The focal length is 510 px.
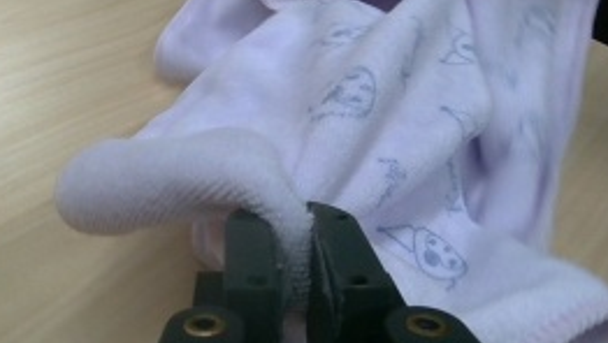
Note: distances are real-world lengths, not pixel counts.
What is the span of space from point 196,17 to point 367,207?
207 millimetres

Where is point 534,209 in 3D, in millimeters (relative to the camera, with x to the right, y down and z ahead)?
(79, 14, 186)

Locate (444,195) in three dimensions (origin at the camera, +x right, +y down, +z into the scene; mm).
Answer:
(46, 9, 175)

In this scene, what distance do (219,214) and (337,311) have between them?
0.050 m

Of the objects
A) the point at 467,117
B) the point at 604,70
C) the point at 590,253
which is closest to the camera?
the point at 467,117

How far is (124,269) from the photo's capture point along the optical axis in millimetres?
207

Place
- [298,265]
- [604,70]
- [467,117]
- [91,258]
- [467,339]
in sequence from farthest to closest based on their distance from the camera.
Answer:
1. [604,70]
2. [91,258]
3. [467,117]
4. [298,265]
5. [467,339]

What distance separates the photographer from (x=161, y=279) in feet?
0.682

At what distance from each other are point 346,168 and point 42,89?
0.678ft

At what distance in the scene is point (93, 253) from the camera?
0.683 ft

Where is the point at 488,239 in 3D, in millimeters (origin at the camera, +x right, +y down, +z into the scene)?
(60, 23, 173)

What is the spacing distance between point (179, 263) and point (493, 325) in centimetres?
13.8

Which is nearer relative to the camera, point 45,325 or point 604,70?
point 45,325

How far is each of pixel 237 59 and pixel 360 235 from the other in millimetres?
122

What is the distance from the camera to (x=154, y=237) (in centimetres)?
22.2

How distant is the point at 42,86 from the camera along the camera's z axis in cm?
27.4

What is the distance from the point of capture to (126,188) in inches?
4.71

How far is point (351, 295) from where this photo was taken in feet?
0.254

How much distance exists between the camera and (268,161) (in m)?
0.113

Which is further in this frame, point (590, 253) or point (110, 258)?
point (590, 253)

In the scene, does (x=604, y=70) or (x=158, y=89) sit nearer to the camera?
(x=158, y=89)

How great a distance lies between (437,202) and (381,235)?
0.026 m

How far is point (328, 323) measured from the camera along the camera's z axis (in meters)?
0.081
